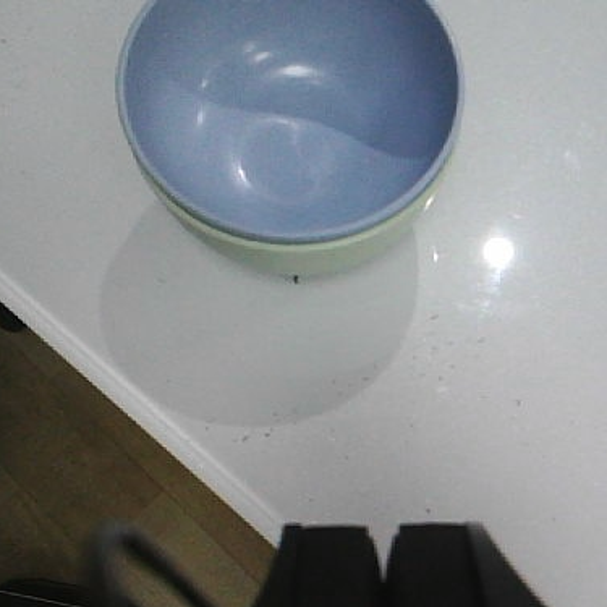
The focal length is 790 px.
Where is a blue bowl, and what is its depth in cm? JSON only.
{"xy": [285, 120], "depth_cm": 37.0}
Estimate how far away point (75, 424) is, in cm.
105.5
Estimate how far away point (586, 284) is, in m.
0.36
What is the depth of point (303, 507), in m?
0.32
